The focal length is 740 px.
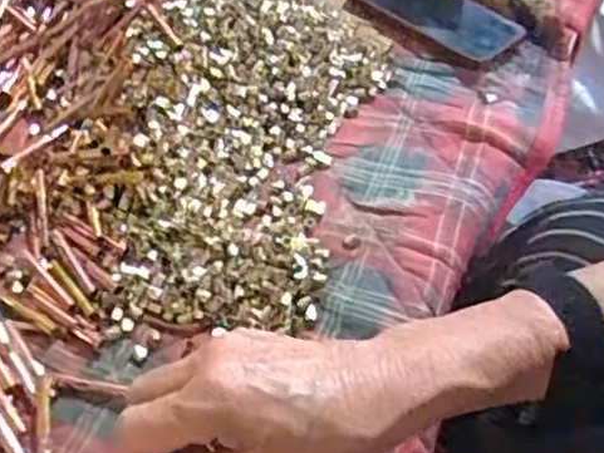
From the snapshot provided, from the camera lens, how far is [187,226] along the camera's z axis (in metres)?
0.495

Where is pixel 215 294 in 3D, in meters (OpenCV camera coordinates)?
(-0.054, 0.042, 0.470)

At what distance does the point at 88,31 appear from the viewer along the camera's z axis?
600 millimetres

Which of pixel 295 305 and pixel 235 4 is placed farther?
pixel 235 4

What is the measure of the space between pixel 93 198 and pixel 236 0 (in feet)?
0.686

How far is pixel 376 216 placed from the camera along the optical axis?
0.514 meters

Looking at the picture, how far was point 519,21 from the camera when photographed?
25.18 inches

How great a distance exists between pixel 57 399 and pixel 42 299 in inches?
2.75

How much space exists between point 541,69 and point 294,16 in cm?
21.7

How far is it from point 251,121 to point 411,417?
1.035 ft

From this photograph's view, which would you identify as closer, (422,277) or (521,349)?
(521,349)

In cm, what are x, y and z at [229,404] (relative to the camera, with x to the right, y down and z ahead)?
(-2.9, 7.0, 29.6)

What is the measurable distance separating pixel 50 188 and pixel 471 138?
308 mm

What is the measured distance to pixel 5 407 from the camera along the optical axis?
42.9 centimetres

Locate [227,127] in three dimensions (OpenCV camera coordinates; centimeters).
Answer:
(-5.6, -7.5, 55.4)

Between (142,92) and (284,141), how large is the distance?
111 millimetres

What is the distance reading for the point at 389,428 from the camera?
0.997ft

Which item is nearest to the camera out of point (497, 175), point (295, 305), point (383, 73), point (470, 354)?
point (470, 354)

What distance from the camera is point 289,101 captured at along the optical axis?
57.6 cm

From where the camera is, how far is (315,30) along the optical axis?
61.1 cm

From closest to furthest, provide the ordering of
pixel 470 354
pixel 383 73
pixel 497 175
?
pixel 470 354 → pixel 497 175 → pixel 383 73

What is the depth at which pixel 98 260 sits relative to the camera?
0.490 m

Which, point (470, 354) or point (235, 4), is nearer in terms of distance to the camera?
point (470, 354)
